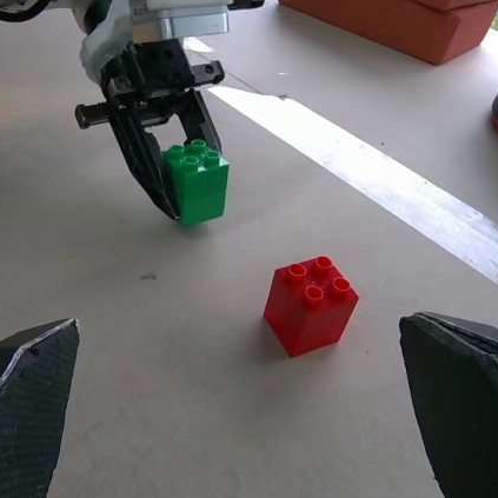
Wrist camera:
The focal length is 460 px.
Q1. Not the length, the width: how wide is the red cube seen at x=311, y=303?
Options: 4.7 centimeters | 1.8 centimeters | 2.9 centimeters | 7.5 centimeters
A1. 4.7 centimeters

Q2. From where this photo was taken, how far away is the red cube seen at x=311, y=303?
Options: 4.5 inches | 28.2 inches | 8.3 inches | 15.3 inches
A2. 8.3 inches

